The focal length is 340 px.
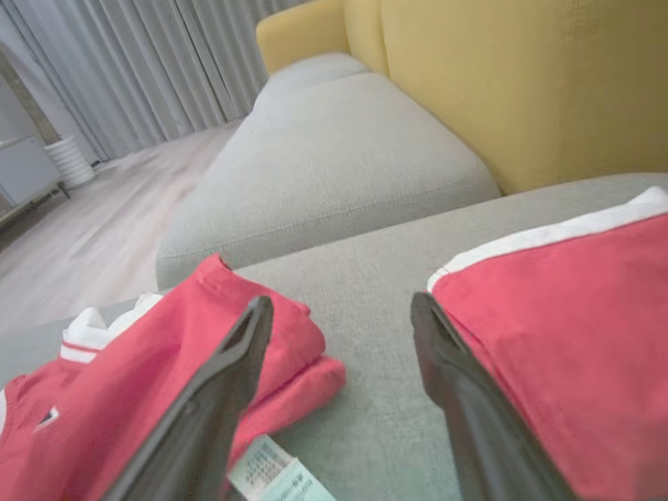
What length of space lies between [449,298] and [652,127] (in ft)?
1.396

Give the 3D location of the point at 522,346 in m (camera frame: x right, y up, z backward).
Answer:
(0.083, -0.042, -0.146)

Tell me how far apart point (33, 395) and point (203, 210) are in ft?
1.223

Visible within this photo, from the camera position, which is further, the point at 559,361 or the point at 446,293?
the point at 446,293

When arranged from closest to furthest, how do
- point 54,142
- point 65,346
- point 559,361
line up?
point 559,361 → point 65,346 → point 54,142

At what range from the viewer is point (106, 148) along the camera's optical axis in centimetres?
339.2

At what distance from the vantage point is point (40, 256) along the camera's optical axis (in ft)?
5.615

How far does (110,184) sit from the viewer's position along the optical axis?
8.456 ft

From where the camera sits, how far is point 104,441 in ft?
0.550

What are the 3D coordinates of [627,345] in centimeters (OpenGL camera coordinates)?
(12.6, -4.0, -14.0)

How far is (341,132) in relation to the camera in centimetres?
70.3

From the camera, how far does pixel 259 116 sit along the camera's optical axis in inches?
43.36

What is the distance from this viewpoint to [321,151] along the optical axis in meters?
0.632

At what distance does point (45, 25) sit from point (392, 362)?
408.7 centimetres

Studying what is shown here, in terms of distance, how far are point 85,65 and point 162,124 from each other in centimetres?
74.2

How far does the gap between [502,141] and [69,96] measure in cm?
391.1

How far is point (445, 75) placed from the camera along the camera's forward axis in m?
0.729

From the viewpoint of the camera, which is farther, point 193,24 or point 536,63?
point 193,24

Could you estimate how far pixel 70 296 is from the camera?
127.1 cm

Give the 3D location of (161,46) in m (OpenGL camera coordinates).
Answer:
(-1.463, 1.734, -3.028)

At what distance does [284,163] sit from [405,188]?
9.64 inches

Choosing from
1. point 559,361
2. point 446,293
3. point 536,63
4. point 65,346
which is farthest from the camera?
point 536,63

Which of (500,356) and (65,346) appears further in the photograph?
(65,346)
